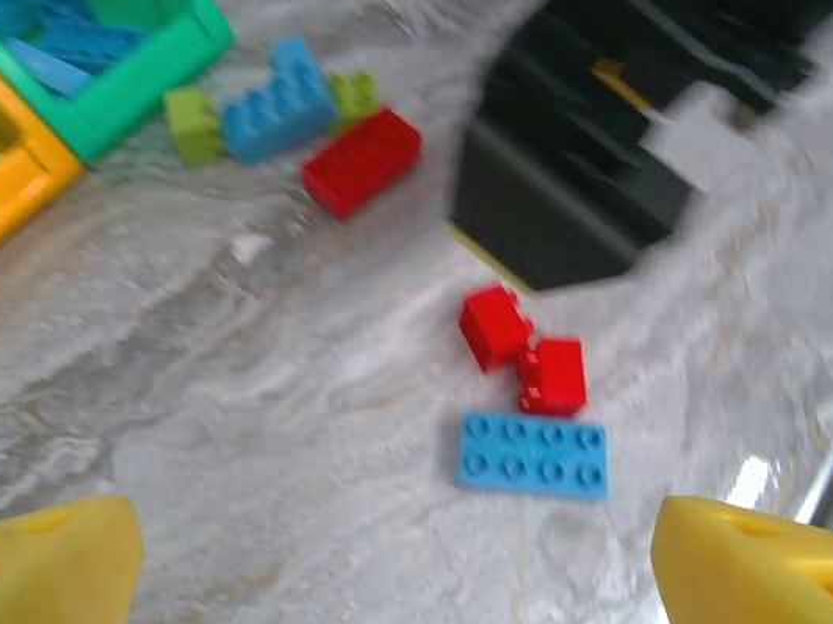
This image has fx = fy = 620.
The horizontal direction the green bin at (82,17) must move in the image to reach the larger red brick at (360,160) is right.
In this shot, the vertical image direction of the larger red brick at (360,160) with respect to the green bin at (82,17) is down.
